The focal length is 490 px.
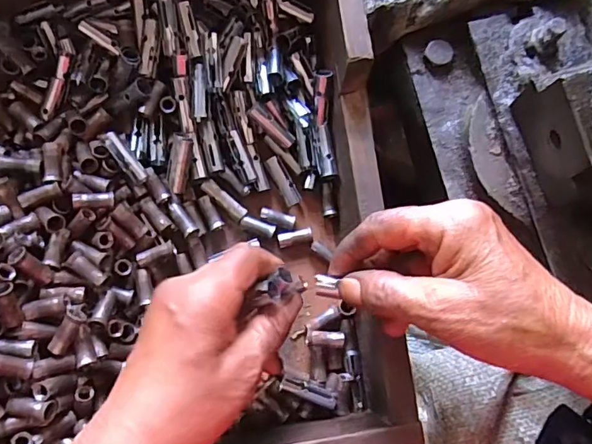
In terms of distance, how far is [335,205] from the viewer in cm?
35.3

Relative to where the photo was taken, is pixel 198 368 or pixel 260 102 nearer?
pixel 198 368

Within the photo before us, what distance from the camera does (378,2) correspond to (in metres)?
0.344

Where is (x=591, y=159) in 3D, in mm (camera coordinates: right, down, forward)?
(153, -33, 261)

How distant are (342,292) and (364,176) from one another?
8.0 centimetres

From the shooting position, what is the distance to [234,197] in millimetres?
343

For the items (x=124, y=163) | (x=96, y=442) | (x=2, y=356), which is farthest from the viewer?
(x=124, y=163)

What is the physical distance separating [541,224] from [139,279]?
260 mm

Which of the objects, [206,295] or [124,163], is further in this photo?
[124,163]

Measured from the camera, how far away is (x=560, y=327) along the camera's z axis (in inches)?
8.55

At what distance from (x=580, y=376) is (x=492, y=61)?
0.206 m

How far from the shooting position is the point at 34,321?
0.277 meters

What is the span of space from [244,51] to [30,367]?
0.233 m

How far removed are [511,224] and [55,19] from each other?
336mm

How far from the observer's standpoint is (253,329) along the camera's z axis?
257mm

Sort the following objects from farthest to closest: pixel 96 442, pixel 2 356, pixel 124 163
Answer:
pixel 124 163 > pixel 2 356 > pixel 96 442

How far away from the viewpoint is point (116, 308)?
31.6 centimetres

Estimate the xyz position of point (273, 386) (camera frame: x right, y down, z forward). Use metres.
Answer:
(-0.015, 0.109, 0.328)

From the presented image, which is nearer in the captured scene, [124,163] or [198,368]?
[198,368]

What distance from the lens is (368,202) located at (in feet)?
1.003

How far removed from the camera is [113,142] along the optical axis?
316 millimetres

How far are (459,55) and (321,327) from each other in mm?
211

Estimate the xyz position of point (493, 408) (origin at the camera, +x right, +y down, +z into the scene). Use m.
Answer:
(0.126, 0.119, 0.321)
